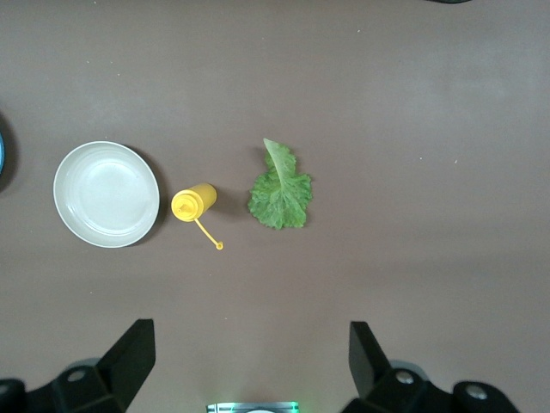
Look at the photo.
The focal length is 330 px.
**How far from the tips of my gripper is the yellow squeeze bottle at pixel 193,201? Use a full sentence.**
Measured at the fingertips, my distance to the yellow squeeze bottle at pixel 193,201 is 0.346 meters.

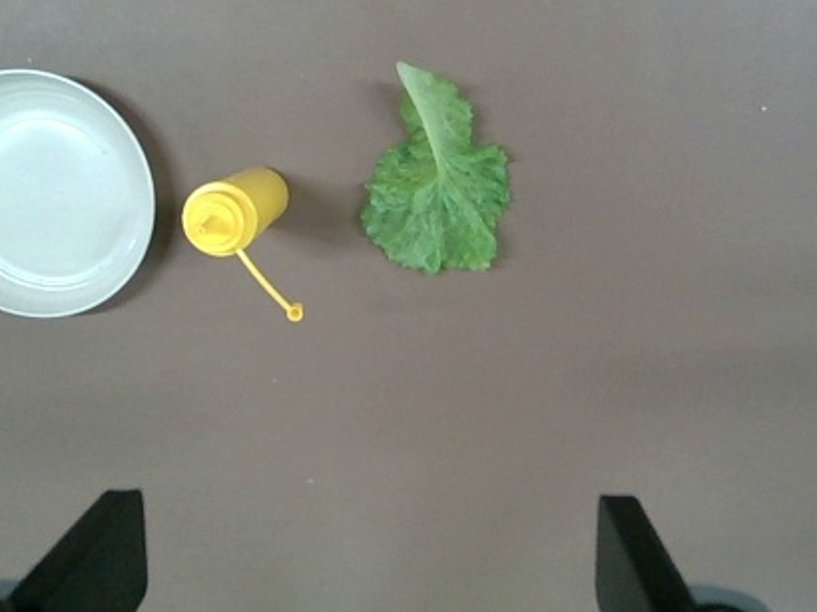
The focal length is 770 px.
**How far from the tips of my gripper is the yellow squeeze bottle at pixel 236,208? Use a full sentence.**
Measured at the fingertips, my distance to the yellow squeeze bottle at pixel 236,208 is 0.344 meters.

